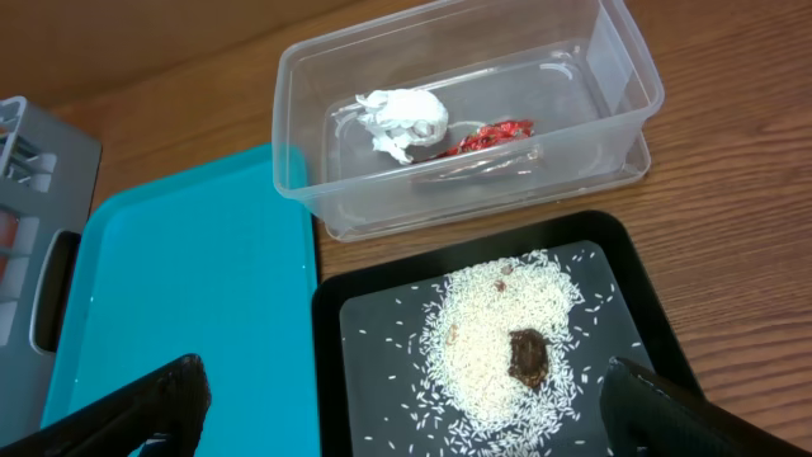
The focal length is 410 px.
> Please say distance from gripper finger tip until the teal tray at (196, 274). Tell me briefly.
43.4 cm away.
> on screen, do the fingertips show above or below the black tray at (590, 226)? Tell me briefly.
The fingertips appear below the black tray at (590, 226) in the photo.
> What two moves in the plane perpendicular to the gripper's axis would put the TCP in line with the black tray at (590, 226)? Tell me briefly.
You'd move 16.1 cm to the right and 7.6 cm down.
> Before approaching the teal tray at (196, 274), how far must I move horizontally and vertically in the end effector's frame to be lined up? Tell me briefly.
Go 23.4 cm to the left and 16.9 cm down.
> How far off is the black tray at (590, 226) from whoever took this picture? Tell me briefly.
35.4 cm from the camera.
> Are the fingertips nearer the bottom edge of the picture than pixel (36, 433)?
No.
